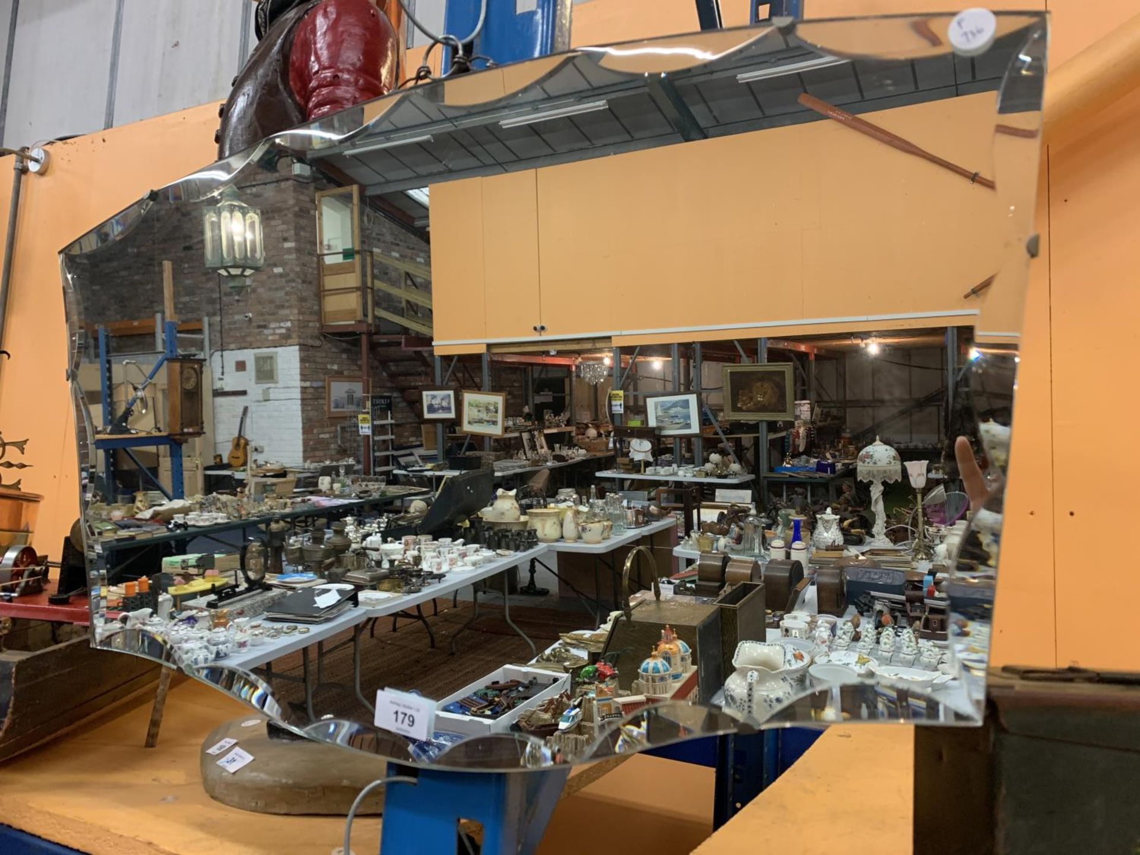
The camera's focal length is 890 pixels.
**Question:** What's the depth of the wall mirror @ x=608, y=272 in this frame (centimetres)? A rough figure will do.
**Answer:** 69 cm

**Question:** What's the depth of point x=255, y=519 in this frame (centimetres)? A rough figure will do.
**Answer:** 84 cm

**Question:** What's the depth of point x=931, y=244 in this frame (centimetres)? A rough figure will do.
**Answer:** 58 cm

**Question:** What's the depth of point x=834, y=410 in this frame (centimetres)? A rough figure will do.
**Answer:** 65 cm

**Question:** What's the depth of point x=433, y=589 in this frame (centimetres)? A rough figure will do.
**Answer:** 77 cm

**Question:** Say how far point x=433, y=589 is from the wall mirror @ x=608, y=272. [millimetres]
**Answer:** 311 mm

